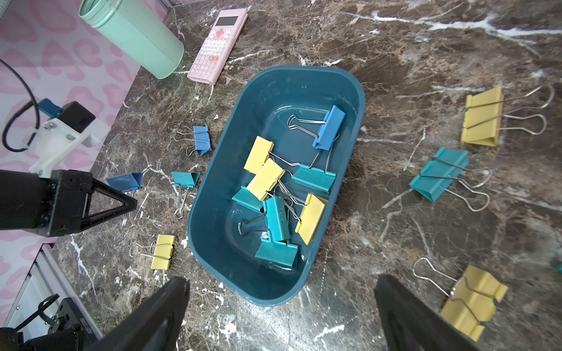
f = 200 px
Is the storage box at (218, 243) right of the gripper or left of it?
Pretty sure it's left.
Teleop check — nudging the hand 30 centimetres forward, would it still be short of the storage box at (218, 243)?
no
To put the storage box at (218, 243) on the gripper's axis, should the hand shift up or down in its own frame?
It's down in the gripper's frame.
